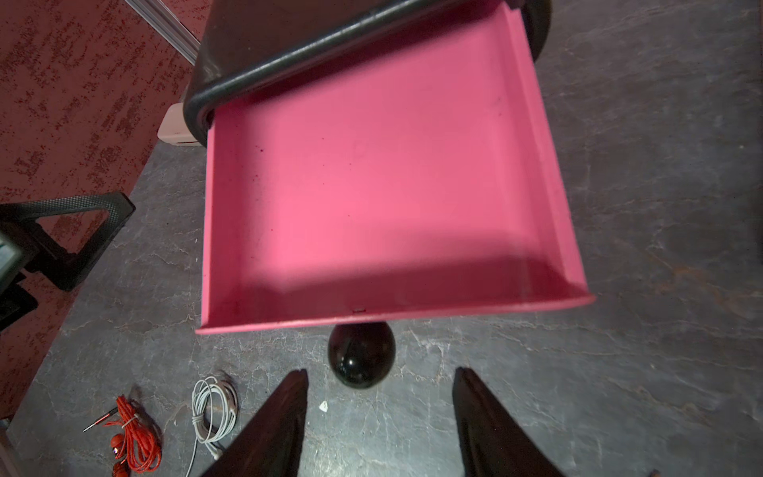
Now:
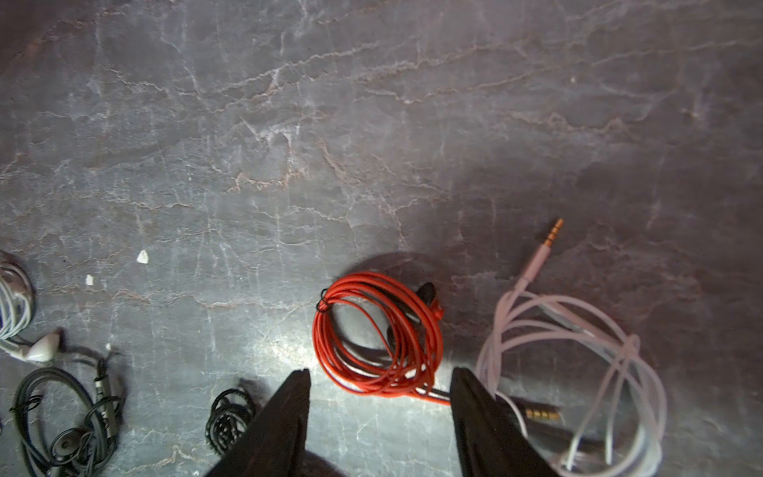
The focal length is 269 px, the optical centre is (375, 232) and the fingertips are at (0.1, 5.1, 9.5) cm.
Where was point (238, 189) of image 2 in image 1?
[401, 376]
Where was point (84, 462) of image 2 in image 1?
out of view
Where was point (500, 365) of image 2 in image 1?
out of view
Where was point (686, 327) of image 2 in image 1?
out of view
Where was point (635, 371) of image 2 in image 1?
out of view
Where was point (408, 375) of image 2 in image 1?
out of view
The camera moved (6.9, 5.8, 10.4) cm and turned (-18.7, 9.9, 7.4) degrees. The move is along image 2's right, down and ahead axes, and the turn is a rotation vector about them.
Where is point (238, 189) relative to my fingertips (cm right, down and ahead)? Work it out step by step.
In image 1: (401, 376)
Lens distortion: small
With the camera's turn undone = (401, 376) rotated by (18.7, -9.9, -7.4) degrees = (365, 275)
Disparity in x = 365 - 238 = 127 px
Pixels from centre = 365 - 375 = -10 px
Depth = (focal length · move right - pixels from centre · move ahead) / disparity = (269 · 6.9 - (-10) · 10.4) / 127 = (1856.1 - (-104)) / 127 = 1960.1 / 127 = 15.4 cm
Right of the camera ≈ -7.9 cm
Down from the camera ≈ -2.3 cm
Offset = (right, down, depth) - fingertips = (-7.9, -2.3, 15.4) - (0.1, 5.1, 9.5) = (-8.0, -7.4, 5.9) cm
If I closed now, would that point be between the fingertips? no
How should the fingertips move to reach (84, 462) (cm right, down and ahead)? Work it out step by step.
In image 1: out of view, so can't triangulate
Depth by eye ≈ 17.0 cm
Right of the camera ≈ -18.5 cm
Down from the camera ≈ 13.6 cm
Offset = (right, down, depth) - fingertips = (-18.5, 13.6, 17.0) - (0.1, 5.1, 9.5) = (-18.6, 8.5, 7.5) cm
If I closed now, would that point be between the fingertips? no
